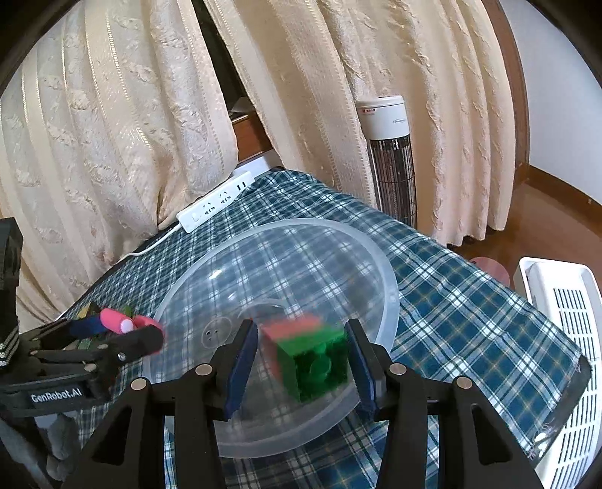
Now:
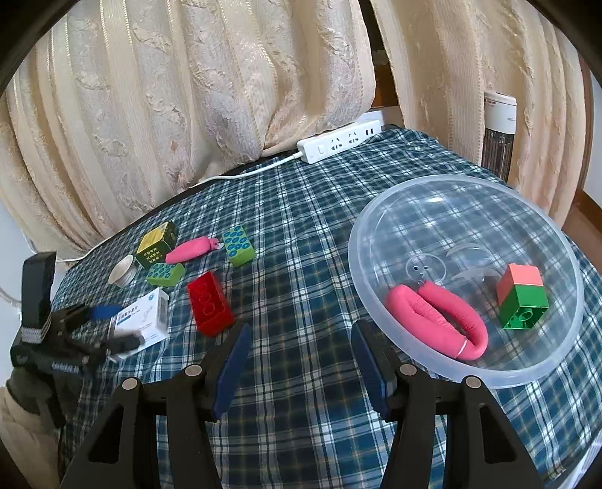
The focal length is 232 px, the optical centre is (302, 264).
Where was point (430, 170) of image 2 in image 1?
[276, 216]
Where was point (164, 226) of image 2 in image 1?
[88, 306]
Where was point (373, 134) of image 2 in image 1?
[245, 187]
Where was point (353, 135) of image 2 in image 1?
[224, 194]
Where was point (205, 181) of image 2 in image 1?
[124, 258]
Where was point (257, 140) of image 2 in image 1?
[149, 218]
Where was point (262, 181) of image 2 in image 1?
[154, 257]
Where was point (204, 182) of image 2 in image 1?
[123, 259]
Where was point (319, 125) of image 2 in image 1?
[187, 196]
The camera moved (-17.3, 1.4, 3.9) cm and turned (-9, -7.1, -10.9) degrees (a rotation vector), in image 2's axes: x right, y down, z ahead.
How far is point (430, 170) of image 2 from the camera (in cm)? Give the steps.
Same point in image 1: (276, 216)
Lens distortion: too large to triangulate
Depth ≈ 29.1 cm
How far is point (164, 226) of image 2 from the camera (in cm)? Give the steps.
Same point in image 1: (88, 306)
Lens distortion: too large to triangulate
Depth ≈ 33.5 cm
